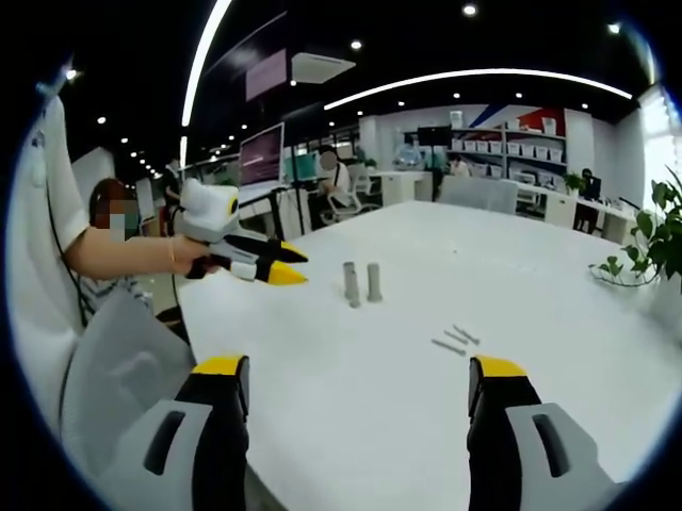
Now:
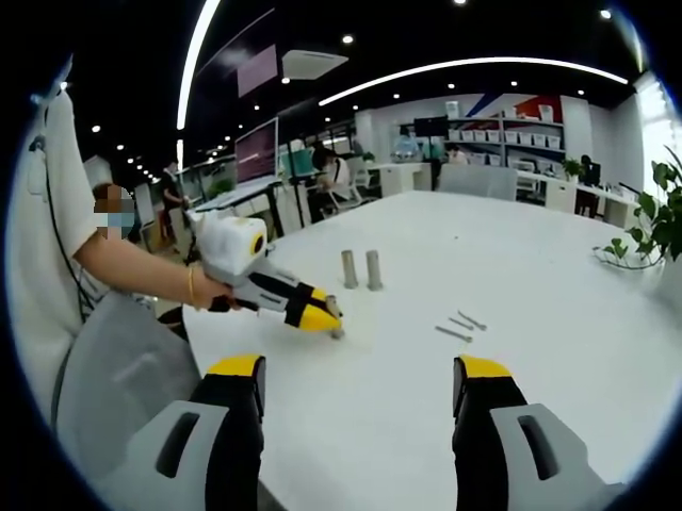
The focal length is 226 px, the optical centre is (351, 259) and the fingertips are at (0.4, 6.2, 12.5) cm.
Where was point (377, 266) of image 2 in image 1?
[378, 279]
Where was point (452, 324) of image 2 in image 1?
[447, 338]
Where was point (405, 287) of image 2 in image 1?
[403, 299]
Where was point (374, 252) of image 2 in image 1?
[375, 265]
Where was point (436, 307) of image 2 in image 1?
[432, 320]
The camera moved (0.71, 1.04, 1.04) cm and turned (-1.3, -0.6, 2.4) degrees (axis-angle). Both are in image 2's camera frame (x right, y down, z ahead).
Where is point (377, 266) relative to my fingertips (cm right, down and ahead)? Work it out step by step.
In image 1: (378, 279)
Lens distortion: small
Without the rotation = (378, 279) rotated by (1.3, 0.6, -2.4) degrees = (381, 273)
Parallax in y = 273 - 266 = 7 px, too small to triangulate
Depth ≈ 36.1 cm
Right of the camera = (x - centre x) * depth / focal length = (377 - 351) * 36.1 / 226 = 4.2 cm
Down from the camera = (y - centre y) * depth / focal length = (266 - 259) * 36.1 / 226 = 1.1 cm
From the fingertips = (right, down, depth) - fingertips = (4.2, 1.1, 36.1) - (0.4, 6.2, 12.5) = (3.8, -5.1, 23.6) cm
If I closed now, would that point be between the fingertips? no
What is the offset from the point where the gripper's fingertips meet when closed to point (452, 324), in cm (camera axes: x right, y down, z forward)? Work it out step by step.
In image 1: (447, 338)
Lens distortion: too large to triangulate
Depth ≈ 27.0 cm
Right of the camera ≈ 13.3 cm
Down from the camera ≈ 8.6 cm
From the fingertips = (right, down, depth) - fingertips = (13.3, 8.6, 27.0) - (0.4, 6.2, 12.5) = (12.9, 2.4, 14.5) cm
If I closed now, would that point be between the fingertips? no
